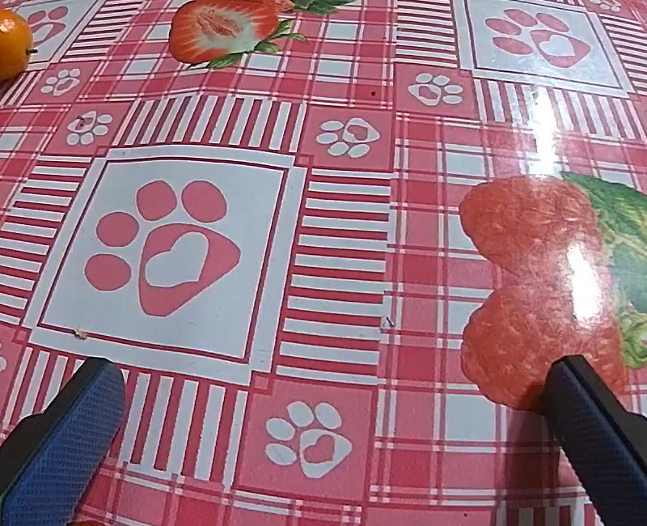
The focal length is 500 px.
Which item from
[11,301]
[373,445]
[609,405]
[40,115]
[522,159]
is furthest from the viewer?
[40,115]

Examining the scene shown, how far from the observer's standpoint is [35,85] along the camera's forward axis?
18.4 cm

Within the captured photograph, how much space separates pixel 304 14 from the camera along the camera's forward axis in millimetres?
197

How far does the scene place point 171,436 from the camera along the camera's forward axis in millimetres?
110

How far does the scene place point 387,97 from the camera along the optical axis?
0.17 metres

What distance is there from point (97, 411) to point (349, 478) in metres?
0.06

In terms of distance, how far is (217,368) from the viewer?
4.69 inches

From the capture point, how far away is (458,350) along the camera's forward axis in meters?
0.12

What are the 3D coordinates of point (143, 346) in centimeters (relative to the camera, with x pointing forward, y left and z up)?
(12.2, 4.7, -2.2)

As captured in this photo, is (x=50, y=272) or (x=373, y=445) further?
(x=50, y=272)

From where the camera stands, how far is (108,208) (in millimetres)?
146

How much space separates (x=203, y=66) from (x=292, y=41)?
0.123 ft

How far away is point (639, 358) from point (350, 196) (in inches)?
3.77

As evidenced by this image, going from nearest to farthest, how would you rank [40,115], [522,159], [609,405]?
1. [609,405]
2. [522,159]
3. [40,115]

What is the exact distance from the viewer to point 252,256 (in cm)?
13.6

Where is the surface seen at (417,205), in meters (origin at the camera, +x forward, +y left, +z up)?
(0.142, -0.027, 0.016)

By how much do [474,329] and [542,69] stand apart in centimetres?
11.8

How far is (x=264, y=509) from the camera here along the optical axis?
0.334 ft

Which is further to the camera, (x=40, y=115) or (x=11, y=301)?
(x=40, y=115)

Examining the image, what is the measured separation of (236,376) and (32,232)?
86mm

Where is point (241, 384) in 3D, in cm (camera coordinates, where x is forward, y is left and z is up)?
(11.7, 2.0, -3.0)

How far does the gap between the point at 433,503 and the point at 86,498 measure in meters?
0.08

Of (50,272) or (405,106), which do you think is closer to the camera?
(50,272)
